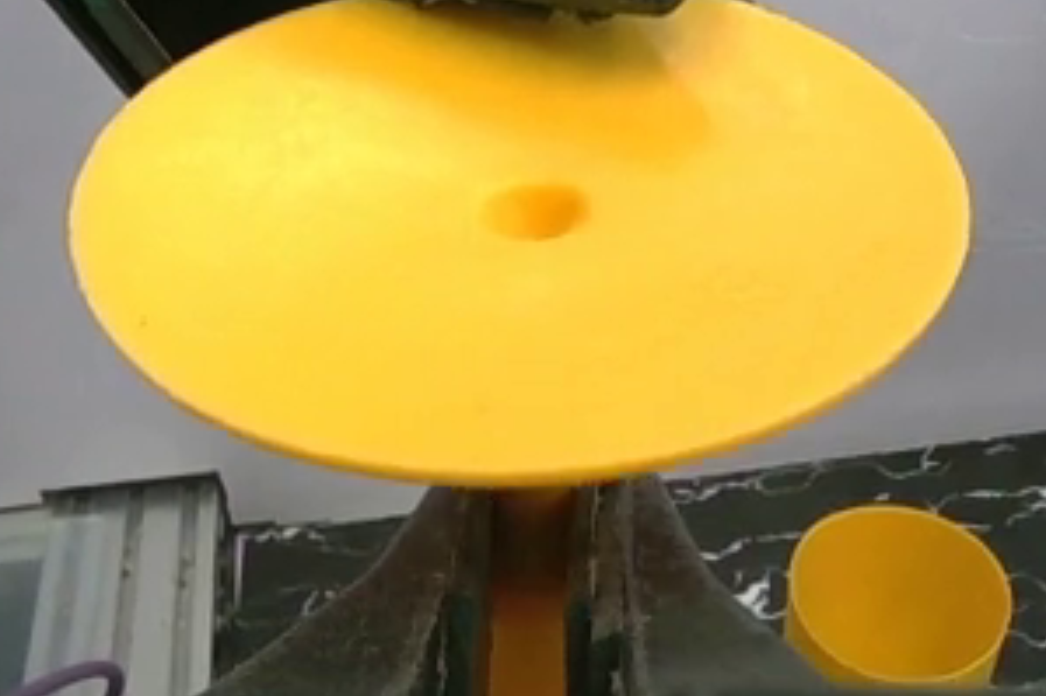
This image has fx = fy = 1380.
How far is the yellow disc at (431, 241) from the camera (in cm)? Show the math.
Actual size ≈ 7.1 cm
Edges: (75, 245), (967, 236)
Size in the image = √((967 - 75)² + (245 - 236)²) = 892 px
Distance from the camera = focal length × actual size / size in the image = 1380 × 7.1 / 892 = 11.0 cm
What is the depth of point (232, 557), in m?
0.742
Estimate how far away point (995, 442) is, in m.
0.814
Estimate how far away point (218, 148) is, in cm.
12.1
